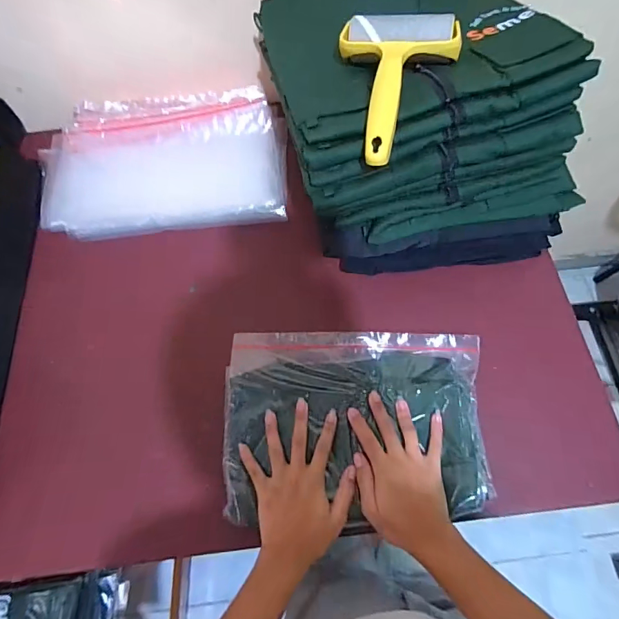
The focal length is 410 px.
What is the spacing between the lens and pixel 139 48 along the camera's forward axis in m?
0.624

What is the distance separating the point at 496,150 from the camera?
0.376m

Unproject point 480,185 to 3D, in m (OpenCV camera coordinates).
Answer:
(0.190, -0.138, 0.432)

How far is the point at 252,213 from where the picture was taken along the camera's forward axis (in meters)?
0.576

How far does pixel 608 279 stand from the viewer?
1.413 metres

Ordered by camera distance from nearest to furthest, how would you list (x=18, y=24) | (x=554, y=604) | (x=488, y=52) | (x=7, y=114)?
(x=488, y=52) → (x=18, y=24) → (x=7, y=114) → (x=554, y=604)

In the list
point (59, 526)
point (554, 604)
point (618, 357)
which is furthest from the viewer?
point (618, 357)

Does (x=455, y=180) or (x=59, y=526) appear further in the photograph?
(x=59, y=526)

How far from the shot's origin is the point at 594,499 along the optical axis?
43.4 centimetres

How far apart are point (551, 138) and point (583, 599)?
116.4 cm

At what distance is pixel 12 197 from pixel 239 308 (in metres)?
0.383

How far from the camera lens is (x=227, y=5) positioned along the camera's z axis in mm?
581

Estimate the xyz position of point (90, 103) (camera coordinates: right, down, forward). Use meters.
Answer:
(-0.359, -0.341, 0.659)

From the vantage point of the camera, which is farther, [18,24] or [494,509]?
[18,24]

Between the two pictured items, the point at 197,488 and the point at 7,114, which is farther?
the point at 7,114

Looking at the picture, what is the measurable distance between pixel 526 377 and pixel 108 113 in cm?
73.0

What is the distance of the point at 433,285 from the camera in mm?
574

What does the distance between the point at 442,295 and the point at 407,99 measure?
288 millimetres

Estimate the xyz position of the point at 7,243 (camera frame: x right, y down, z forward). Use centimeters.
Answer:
(-42.1, -9.6, 58.6)

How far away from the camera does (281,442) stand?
467 millimetres

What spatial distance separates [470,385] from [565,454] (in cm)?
12.5

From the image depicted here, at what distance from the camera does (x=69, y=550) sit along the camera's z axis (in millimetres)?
484

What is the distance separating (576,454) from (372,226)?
0.332 meters
